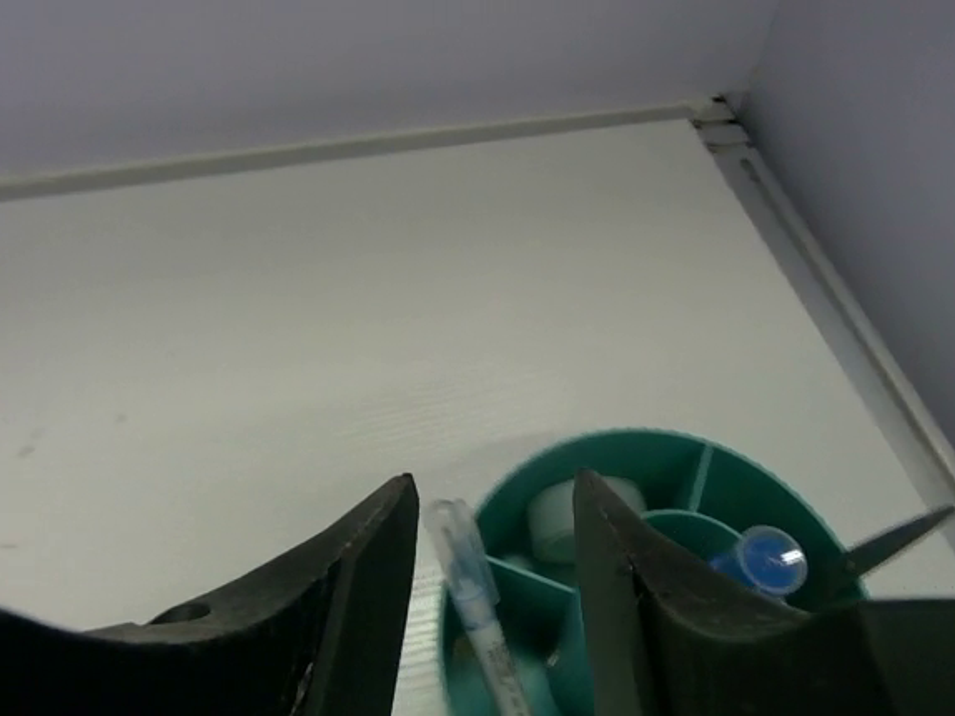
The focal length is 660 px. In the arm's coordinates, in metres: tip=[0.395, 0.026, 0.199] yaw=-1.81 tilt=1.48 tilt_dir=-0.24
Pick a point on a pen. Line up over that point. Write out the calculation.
Pen: pixel (475, 586)
Spot straight below the gripper: (495, 597)
Gap right in the image ≈ -0.007 m
Gap up in the image ≈ 0.002 m
Image right, in the arm's axes = (cos(yaw), sin(yaw)) = (cos(-1.81), sin(-1.81)) = (-0.237, -0.972)
Image up, in the arm's axes = (-sin(yaw), cos(yaw)) = (0.972, -0.237)
Move = gap right × image right + gap up × image up = -0.007 × (-0.237, -0.972) + 0.002 × (0.972, -0.237) = (0.004, 0.006) m
New position = tip + move = (0.395, 0.026) + (0.004, 0.006) = (0.399, 0.032) m
Length of the move = √(0.004² + 0.006²) = 0.007 m
Lined up to begin with (within 0.02 m)? 0.007 < 0.02, so yes
